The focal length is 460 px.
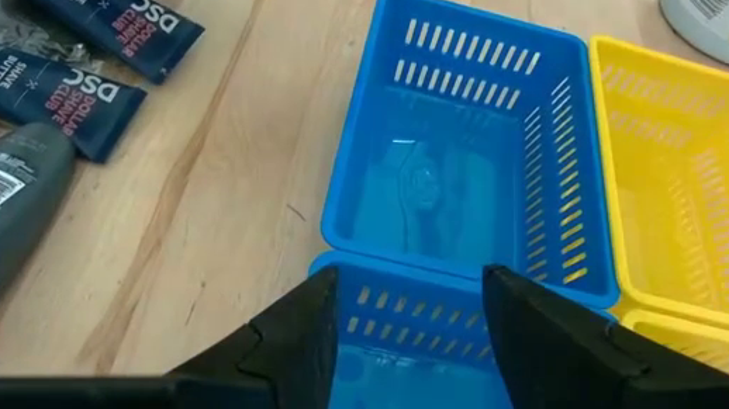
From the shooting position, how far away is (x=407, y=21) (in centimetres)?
24.6

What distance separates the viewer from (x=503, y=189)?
0.254 metres

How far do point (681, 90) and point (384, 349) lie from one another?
0.219 m

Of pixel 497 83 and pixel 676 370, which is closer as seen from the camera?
pixel 676 370

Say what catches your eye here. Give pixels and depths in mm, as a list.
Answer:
- blue tray (476, 162): 260 mm
- yellow tray (717, 191): 256 mm

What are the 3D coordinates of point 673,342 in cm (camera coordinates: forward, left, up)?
(16.7, -11.5, -5.1)

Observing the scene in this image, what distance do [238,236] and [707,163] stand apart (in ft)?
0.887

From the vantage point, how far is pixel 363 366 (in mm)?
192

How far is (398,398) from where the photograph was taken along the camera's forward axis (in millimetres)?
188

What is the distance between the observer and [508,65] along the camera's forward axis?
0.258 meters

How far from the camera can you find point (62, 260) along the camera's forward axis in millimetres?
193

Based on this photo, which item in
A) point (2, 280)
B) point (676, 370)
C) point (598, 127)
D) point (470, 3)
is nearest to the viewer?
point (676, 370)

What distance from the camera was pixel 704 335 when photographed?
0.162 m

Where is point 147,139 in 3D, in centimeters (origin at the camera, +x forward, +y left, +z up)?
(23.0, 11.0, 3.3)

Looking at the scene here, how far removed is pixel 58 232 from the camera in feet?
0.653

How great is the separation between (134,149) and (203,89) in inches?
2.03

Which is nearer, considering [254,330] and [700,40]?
[254,330]

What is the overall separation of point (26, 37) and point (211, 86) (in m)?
0.097
